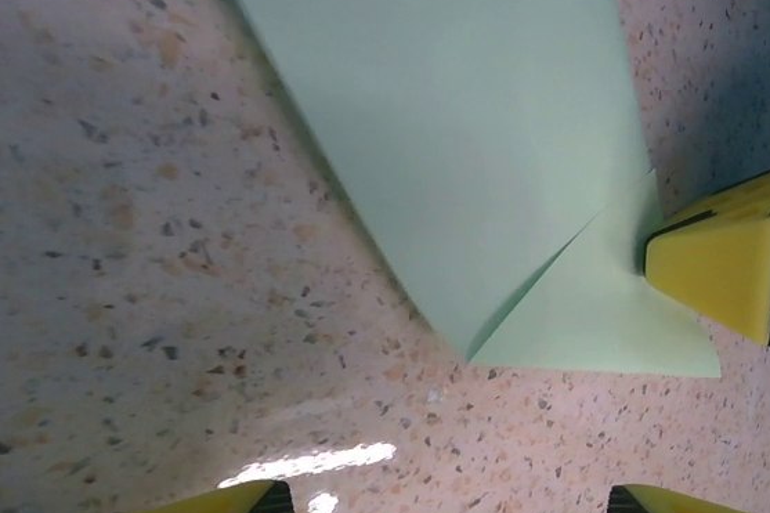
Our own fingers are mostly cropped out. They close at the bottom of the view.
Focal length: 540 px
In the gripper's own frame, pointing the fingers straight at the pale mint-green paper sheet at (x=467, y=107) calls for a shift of 3 mm to the right and 58 mm up.
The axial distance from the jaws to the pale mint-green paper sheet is 67 mm.
